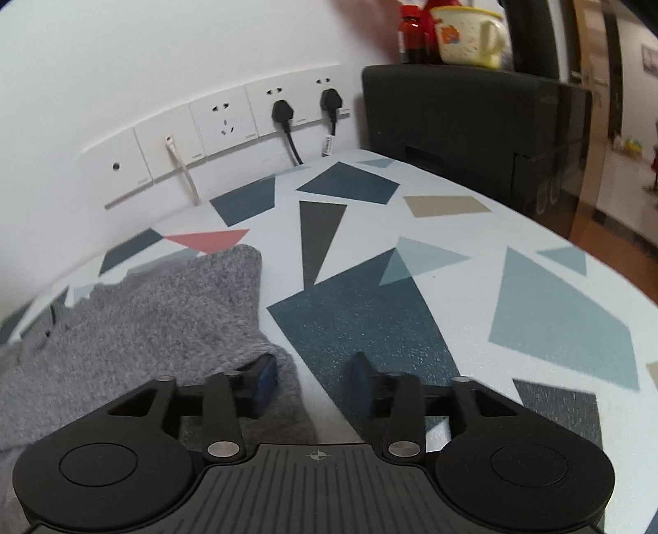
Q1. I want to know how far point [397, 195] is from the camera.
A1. Somewhere near 33.6 cm.

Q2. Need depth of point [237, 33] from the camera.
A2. I'd estimate 32.4 cm.

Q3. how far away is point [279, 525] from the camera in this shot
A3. 3.8 cm, roughly.

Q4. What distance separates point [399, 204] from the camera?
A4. That's 32.1 cm.

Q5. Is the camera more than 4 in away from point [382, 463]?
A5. no

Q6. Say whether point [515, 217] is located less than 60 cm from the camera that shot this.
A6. yes

